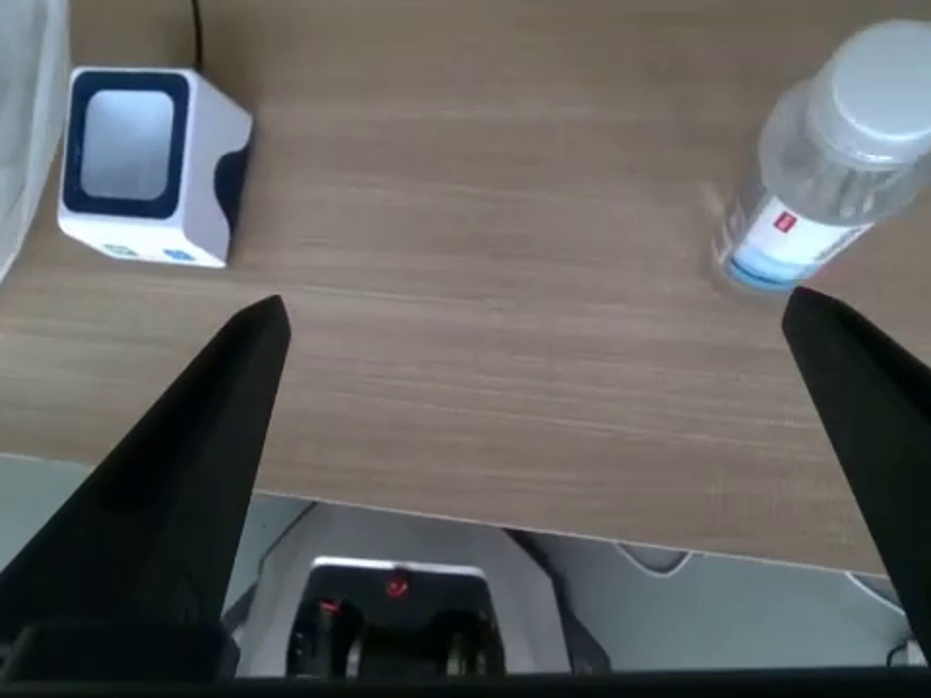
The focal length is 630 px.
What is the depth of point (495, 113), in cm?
41.6
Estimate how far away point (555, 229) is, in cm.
39.8
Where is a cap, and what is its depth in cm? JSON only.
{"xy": [895, 84], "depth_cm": 18.1}
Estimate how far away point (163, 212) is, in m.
0.383
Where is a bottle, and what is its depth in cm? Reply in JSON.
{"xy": [860, 123], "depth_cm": 18.5}
